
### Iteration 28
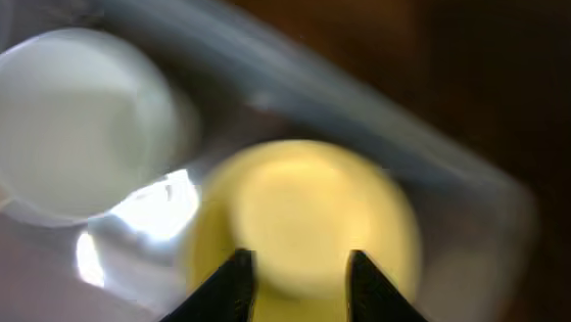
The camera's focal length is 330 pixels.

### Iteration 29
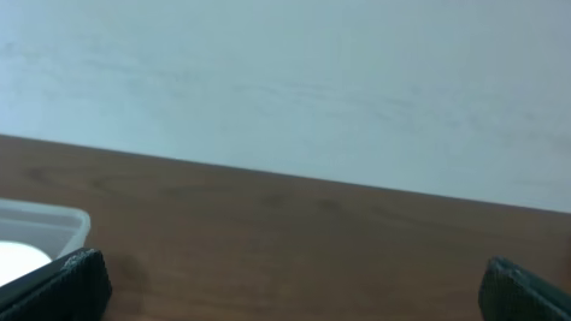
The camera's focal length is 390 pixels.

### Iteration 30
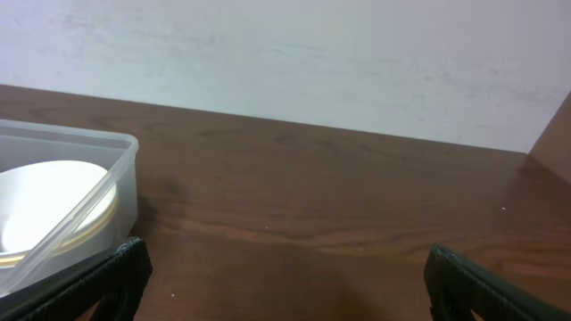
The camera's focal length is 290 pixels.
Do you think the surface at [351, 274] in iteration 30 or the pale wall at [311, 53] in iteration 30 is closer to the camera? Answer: The surface at [351, 274] in iteration 30
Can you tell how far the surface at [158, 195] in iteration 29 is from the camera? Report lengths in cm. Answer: About 54.5 cm
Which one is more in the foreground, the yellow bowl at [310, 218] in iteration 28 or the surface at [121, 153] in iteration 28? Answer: The surface at [121, 153] in iteration 28
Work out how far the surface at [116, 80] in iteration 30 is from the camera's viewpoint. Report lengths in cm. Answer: About 57.5 cm
